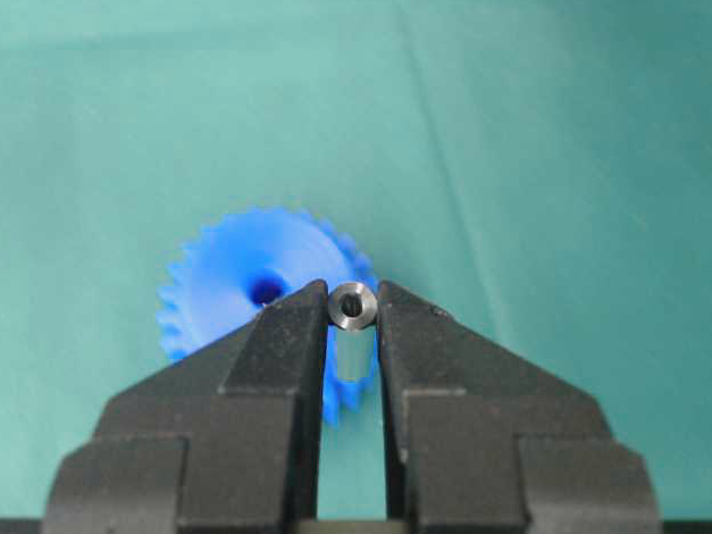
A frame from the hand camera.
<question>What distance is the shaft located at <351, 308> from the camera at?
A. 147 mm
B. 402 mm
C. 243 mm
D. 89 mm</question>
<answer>A.</answer>
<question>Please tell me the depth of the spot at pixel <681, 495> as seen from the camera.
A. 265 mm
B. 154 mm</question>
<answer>A.</answer>
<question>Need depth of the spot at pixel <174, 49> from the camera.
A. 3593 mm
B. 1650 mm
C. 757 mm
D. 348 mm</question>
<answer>D.</answer>
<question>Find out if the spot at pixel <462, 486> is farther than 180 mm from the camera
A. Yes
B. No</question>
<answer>B.</answer>
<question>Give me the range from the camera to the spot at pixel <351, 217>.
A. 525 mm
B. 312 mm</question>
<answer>B.</answer>
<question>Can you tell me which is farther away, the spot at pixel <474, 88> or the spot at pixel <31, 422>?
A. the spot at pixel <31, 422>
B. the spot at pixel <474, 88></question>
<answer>B.</answer>
